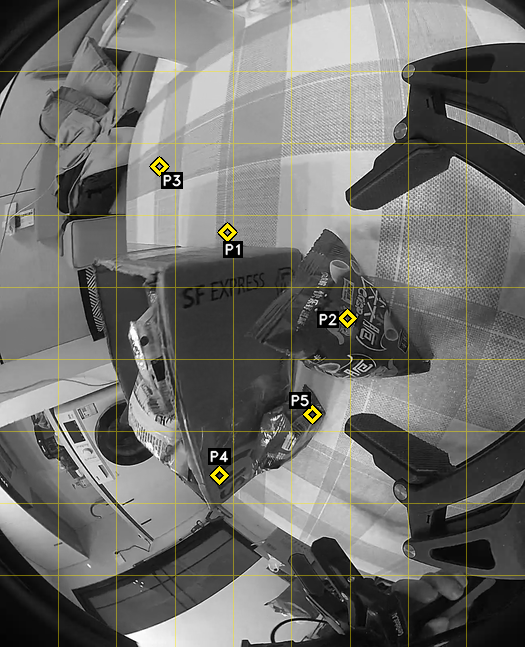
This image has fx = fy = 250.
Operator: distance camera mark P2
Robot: 0.111 m
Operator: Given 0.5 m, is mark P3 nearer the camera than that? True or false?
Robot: true
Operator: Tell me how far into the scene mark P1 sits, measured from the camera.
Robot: 0.208 m
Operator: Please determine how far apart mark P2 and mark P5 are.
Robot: 0.095 m
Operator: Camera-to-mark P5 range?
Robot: 0.172 m
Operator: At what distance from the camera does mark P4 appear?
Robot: 0.147 m
